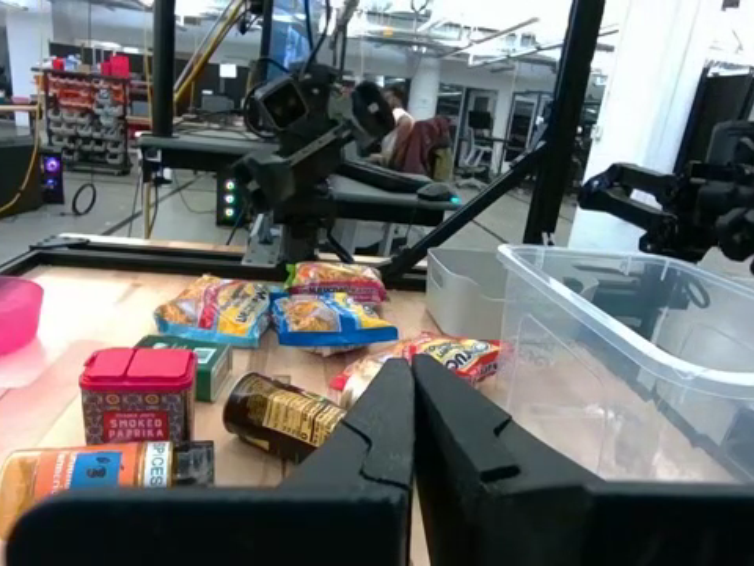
If the photo is rotated 90 degrees clockwise, which ends up farther left: the packet at (217, 313) or the bottle at (137, 464)?
a) the packet
b) the bottle
Answer: b)
Suppose the bottle at (137, 464) moved straight down the image without any sideways drift. Would it end up in the left half of the frame?
a) yes
b) no
Answer: a)
Someone says the packet at (217, 313) is farther from the camera than the bottle at (137, 464). Are they right?
a) no
b) yes
Answer: b)
